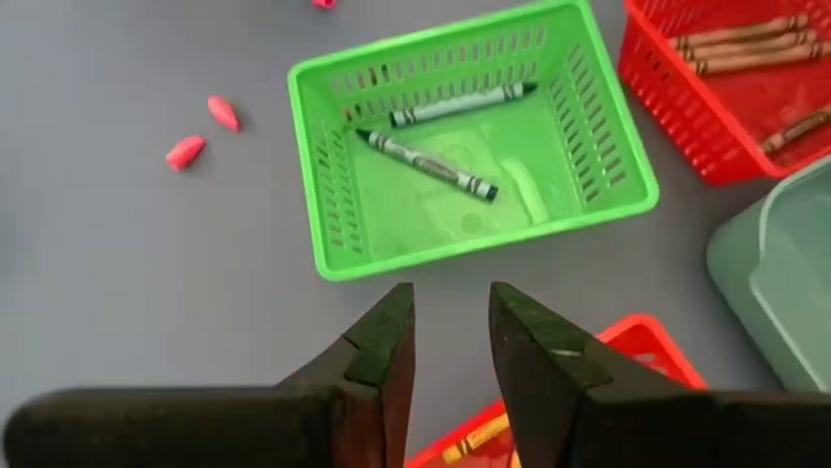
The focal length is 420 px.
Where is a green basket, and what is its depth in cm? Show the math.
Position in the image: (340, 254)
Edges: (302, 173), (625, 99)
Apparent size = sqrt((625 - 302)^2 + (173 - 99)^2) = 331 px
Real size: about 15.2 cm
Distance = focal length * real size / apparent size = 420 * 15.2 / 331 = 19.3 cm
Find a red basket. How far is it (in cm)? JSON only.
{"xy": [669, 96], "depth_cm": 21.5}
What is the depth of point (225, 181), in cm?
26.7
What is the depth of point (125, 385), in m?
0.245
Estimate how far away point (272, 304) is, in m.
0.245
